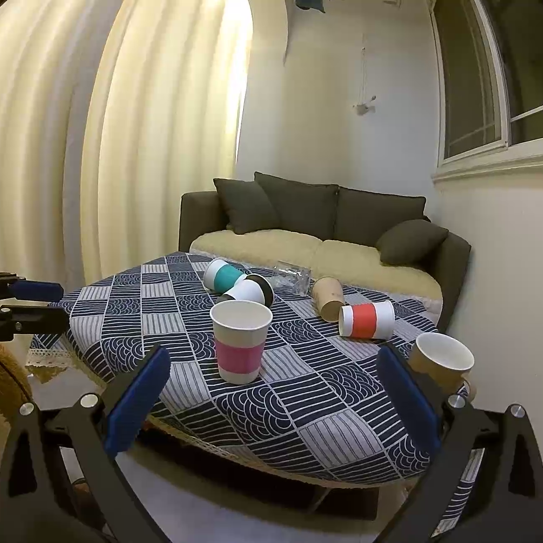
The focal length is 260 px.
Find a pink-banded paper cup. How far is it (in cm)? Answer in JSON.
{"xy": [229, 313], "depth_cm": 31.5}
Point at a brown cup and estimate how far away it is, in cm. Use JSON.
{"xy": [328, 296], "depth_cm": 48.7}
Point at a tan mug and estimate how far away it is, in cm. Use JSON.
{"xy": [440, 351], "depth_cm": 32.6}
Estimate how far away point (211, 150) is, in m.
1.57
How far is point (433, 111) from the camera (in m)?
1.16
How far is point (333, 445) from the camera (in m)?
0.24
